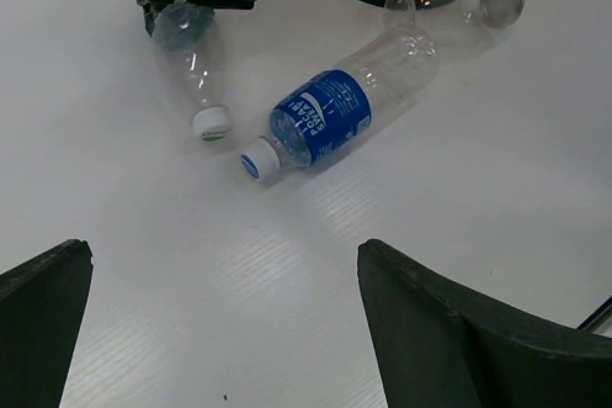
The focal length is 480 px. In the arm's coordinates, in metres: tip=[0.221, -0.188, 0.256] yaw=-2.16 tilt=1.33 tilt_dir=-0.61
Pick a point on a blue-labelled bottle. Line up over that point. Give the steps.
Blue-labelled bottle: pixel (358, 96)
Spot straight below the gripper: (203, 350)
Error right in the picture ≈ 0.122 m
Error up in the picture ≈ 0.198 m
Picture right, in the arm's axes = (cos(yaw), sin(yaw)) = (cos(-2.16), sin(-2.16)) = (-0.556, -0.831)
Picture up, in the arm's axes = (-sin(yaw), cos(yaw)) = (0.831, -0.556)
Move = error right * picture right + error up * picture up = 0.122 * (-0.556, -0.831) + 0.198 * (0.831, -0.556) = (0.097, -0.211) m
New position = tip + move = (0.221, -0.188) + (0.097, -0.211) = (0.318, -0.399) m
Length of the move = sqrt(0.097^2 + (-0.211)^2) = 0.232 m
Lined up before the move (within 0.02 m)? 0.232 >= 0.02, so no
